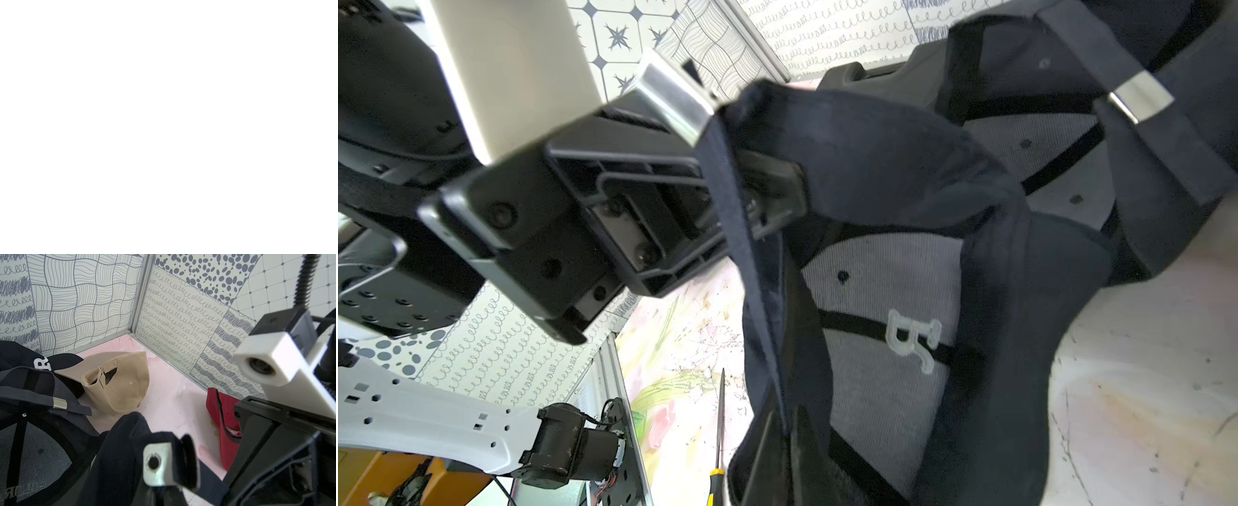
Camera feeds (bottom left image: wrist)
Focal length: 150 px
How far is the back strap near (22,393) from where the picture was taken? ~187 millimetres
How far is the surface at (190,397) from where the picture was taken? ~539 millimetres
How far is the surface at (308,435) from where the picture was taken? ~114 millimetres
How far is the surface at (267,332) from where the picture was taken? ~107 millimetres
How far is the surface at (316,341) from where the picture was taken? ~111 millimetres
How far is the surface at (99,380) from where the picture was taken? ~273 millimetres
